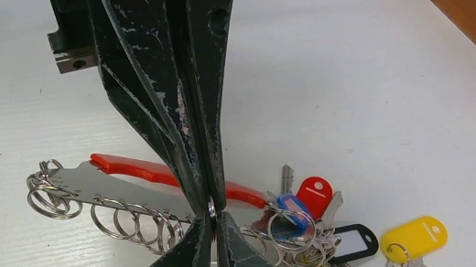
<question>To separate the yellow-tagged key seen at [423, 235] from the red-tagged key seen at [315, 194] by inserting the gripper between them, on which side of the yellow-tagged key seen at [423, 235] does it enter in the image, left or right?</question>
<answer>Left</answer>
<question>From the camera's view, does putting your hand on the right side of the red-tagged key seen at [315, 194] and pushing move the red-tagged key seen at [315, 194] toward the yellow-tagged key seen at [423, 235]?</question>
<answer>No</answer>
